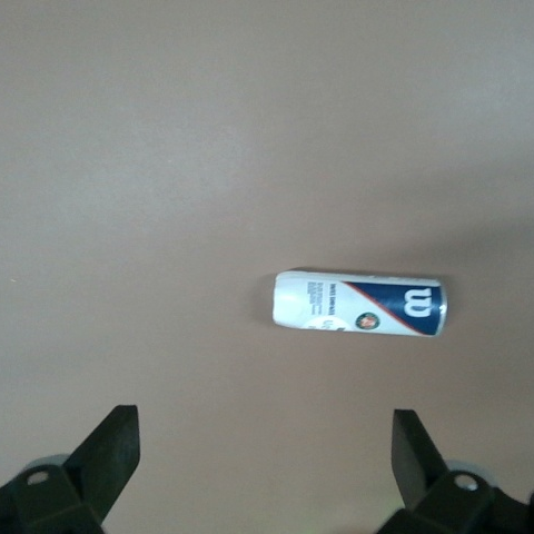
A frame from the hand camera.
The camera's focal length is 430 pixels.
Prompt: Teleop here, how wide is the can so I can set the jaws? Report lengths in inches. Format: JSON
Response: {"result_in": 2.8}

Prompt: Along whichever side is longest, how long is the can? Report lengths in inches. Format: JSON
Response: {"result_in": 8.5}

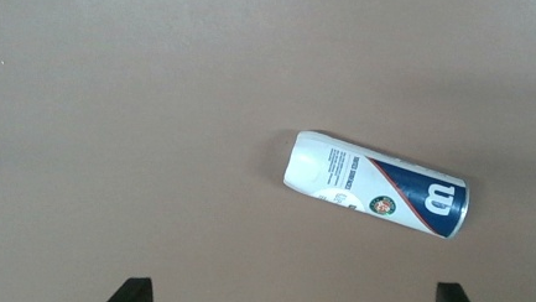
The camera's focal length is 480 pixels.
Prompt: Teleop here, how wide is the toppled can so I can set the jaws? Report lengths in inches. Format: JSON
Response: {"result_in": 2.8}

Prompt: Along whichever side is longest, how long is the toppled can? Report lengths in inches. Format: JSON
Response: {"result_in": 8.4}

